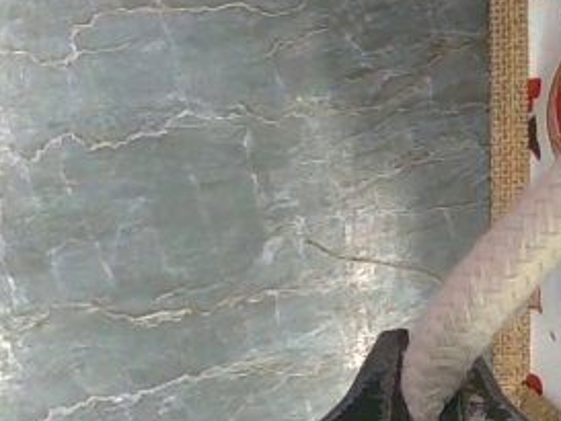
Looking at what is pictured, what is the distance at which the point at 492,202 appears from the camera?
0.270 meters

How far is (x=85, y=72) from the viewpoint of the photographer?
0.241 meters

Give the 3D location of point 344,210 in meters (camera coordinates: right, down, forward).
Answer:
(0.021, 0.000, 0.264)

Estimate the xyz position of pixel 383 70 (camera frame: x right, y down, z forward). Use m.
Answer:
(0.033, -0.044, 0.254)

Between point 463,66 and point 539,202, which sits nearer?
point 539,202

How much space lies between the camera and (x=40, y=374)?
26.3cm

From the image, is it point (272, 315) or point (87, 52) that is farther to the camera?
point (272, 315)

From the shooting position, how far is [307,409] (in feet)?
0.923

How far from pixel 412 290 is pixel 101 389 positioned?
10.5cm

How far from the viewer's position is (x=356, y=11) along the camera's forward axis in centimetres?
24.8

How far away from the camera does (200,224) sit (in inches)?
10.15

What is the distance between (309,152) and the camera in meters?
0.257

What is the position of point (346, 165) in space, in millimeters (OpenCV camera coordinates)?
(21, -15, 260)

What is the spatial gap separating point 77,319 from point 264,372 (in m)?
0.062

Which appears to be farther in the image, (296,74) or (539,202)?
(296,74)

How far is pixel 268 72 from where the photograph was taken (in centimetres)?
24.9

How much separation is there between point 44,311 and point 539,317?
0.158 m

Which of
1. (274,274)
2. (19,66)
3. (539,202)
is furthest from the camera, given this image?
(274,274)

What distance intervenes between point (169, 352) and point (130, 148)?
2.63 inches

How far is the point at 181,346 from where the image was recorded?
0.268 metres

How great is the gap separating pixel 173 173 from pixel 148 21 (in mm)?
44

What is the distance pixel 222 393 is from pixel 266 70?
0.352 feet

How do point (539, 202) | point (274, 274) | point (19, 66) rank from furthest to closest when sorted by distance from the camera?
point (274, 274) > point (19, 66) > point (539, 202)
